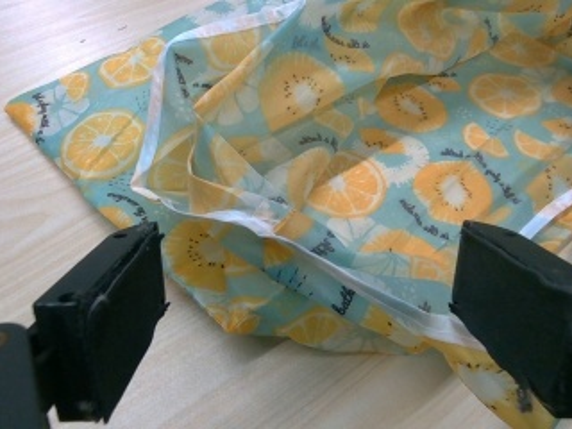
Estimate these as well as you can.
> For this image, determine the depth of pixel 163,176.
Relative to the camera, pixel 163,176 sits at a depth of 188 millimeters.
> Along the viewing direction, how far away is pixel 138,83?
Pixel 138,83 sits 257 millimeters from the camera.
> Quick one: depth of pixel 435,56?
From the viewpoint of this photo, pixel 435,56 is 267 millimeters away.
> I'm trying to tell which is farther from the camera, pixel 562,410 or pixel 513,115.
Of pixel 562,410 and pixel 513,115, the more distant from the viewpoint is pixel 513,115.
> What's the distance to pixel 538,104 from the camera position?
From where the picture was taken, pixel 538,104 is about 270 millimeters away.
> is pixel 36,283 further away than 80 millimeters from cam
yep
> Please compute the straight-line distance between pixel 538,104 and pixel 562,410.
From pixel 538,104 to pixel 562,410 it is 263 millimeters.
